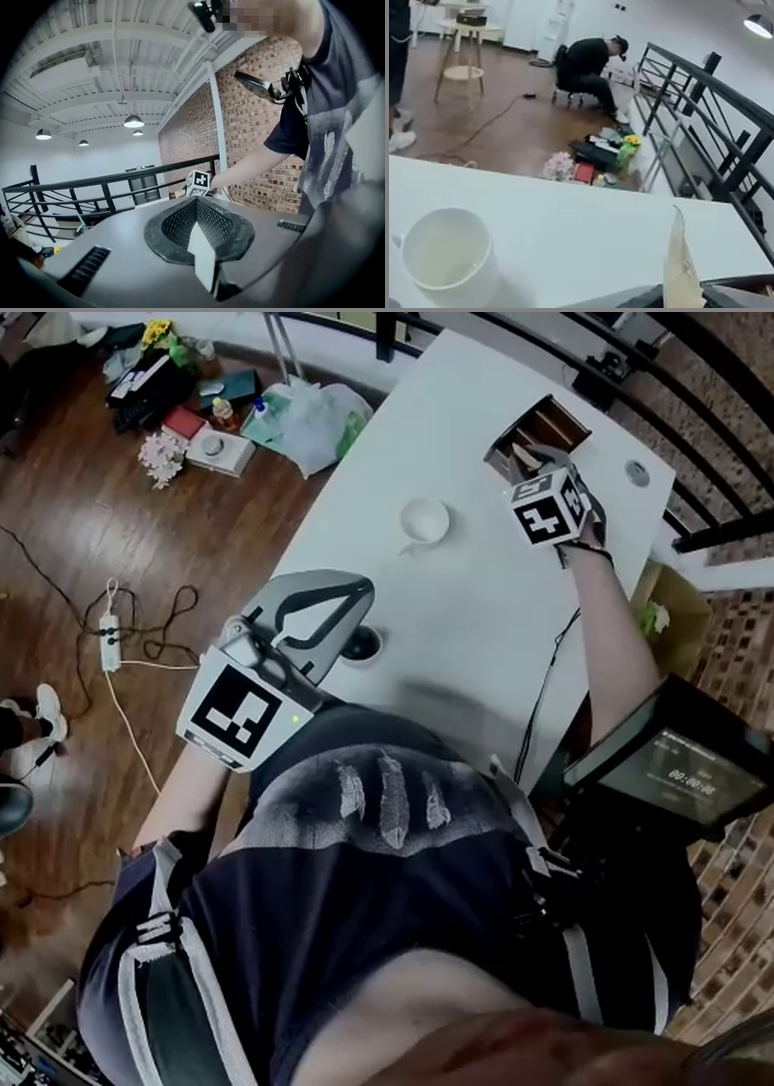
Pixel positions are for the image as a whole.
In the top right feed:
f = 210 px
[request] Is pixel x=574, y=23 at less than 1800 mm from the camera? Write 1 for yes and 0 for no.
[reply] 0
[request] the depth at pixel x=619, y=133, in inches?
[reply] Pixel x=619, y=133 sits 91.9 in from the camera.
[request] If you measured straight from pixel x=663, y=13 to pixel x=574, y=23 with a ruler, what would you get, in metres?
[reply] The estimated distance from pixel x=574, y=23 to pixel x=663, y=13 is 1.720 m.
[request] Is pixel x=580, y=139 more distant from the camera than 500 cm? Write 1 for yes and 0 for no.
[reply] 0
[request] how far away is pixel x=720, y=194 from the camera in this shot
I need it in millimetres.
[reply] The range from the camera to pixel x=720, y=194 is 831 mm.
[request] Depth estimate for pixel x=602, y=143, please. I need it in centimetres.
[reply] The z-distance from the camera to pixel x=602, y=143 is 203.9 cm.
